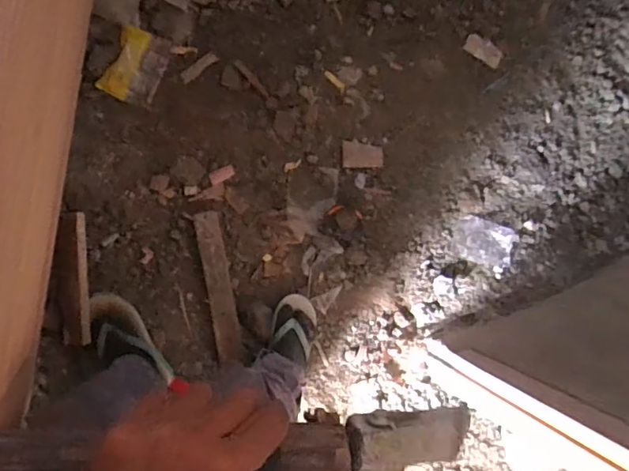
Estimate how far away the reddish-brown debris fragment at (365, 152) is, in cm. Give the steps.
Endpoints: (341, 154), (383, 154)
Physical size ≈ 10.2 cm
Size in the image = 383 − 341 = 42 px
Focal length ≈ 510 px
Distance from the camera = focal length × physical size ÷ size in the image = 510 × 10.2 ÷ 42 = 123.9 cm
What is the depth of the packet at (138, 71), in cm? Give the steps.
Endpoints: (151, 33), (119, 100)
Physical size ≈ 16.1 cm
Size in the image = √((151 − 119)² + (100 − 33)²) = 74 px
Distance from the camera = focal length × physical size ÷ size in the image = 510 × 16.1 ÷ 74 = 111.0 cm
